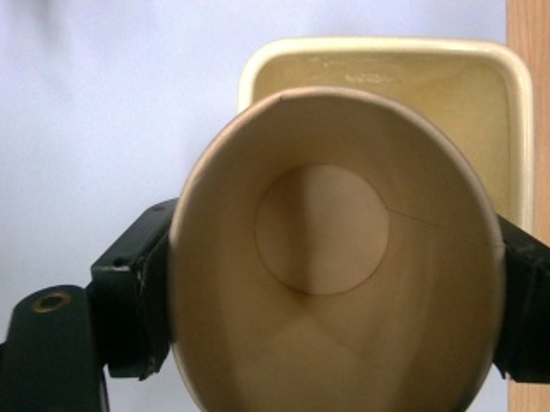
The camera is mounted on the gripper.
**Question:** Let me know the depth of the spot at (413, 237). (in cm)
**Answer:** 10.8 centimetres

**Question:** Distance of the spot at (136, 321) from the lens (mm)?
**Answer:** 68 millimetres

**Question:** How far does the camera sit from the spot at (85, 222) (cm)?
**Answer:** 34.4 centimetres

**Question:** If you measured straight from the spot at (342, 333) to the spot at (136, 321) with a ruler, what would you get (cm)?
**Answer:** 6.8 centimetres

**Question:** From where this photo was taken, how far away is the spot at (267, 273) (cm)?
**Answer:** 14.9 centimetres

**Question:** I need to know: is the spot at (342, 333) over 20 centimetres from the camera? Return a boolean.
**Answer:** false

